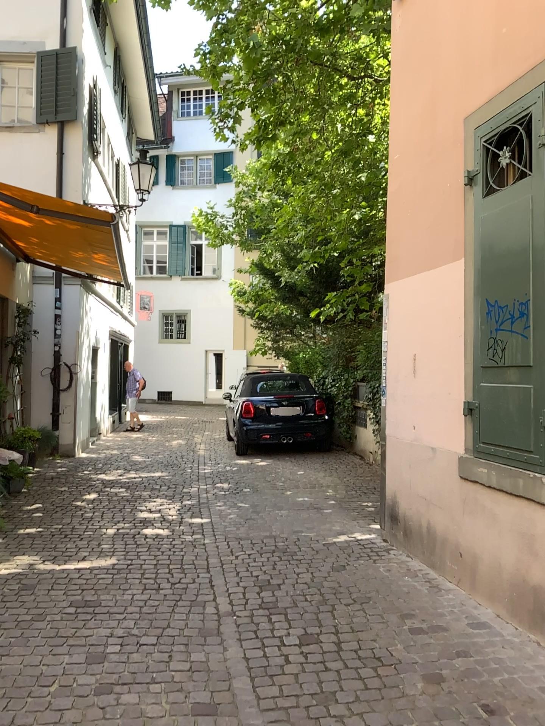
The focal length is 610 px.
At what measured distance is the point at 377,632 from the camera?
130 inches

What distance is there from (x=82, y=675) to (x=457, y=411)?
2.69 meters

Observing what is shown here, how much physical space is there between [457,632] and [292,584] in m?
1.16

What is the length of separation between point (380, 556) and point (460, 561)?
0.80 meters

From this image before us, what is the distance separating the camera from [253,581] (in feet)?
13.4

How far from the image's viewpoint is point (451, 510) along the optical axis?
161 inches

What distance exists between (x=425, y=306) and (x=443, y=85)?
157 centimetres

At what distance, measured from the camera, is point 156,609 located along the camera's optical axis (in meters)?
3.58

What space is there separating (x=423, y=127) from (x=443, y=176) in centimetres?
57

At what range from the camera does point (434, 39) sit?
452 cm

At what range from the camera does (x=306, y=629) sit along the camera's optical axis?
3355mm

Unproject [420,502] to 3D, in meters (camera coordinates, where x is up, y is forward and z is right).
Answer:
(-1.06, 4.55, 1.10)

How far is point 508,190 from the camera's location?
3521 millimetres

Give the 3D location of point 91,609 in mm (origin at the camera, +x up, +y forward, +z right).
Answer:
(-1451, 3533, -1065)

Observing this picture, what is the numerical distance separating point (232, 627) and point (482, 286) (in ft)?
8.10

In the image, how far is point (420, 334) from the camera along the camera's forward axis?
4625 mm

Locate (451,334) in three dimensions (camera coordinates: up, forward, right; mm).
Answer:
(179, 4133, 1211)

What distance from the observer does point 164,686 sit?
2.74 m
